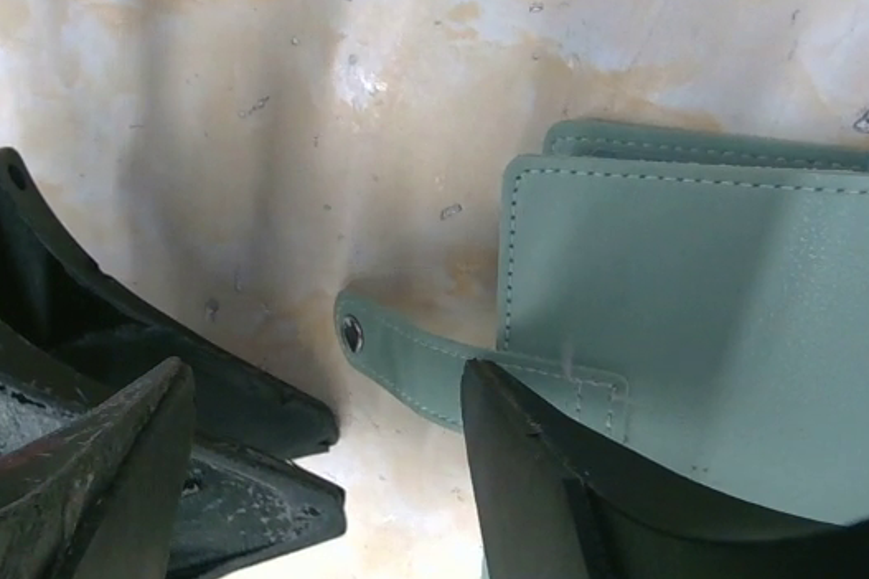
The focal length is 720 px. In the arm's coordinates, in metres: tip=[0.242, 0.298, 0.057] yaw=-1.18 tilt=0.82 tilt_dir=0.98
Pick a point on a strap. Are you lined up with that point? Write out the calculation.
Strap: pixel (399, 355)
Where the gripper would land if lowered vertically: (394, 335)
Error right in the image ≈ 0.003 m
Error up in the image ≈ -0.004 m
Image right, in the arm's axes = (cos(yaw), sin(yaw)) = (cos(-1.18), sin(-1.18)) = (0.381, -0.925)
Image up, in the arm's axes = (-sin(yaw), cos(yaw)) = (0.925, 0.381)
Move = error right · image right + error up · image up = 0.003 · (0.381, -0.925) + (-0.004) · (0.925, 0.381) = (-0.003, -0.004) m
New position = tip + move = (0.242, 0.298) + (-0.003, -0.004) = (0.239, 0.294) m
Length of the move = √((-0.003)² + (-0.004)²) = 0.005 m
Lined up (within 0.02 m)? 0.005 < 0.02, so yes
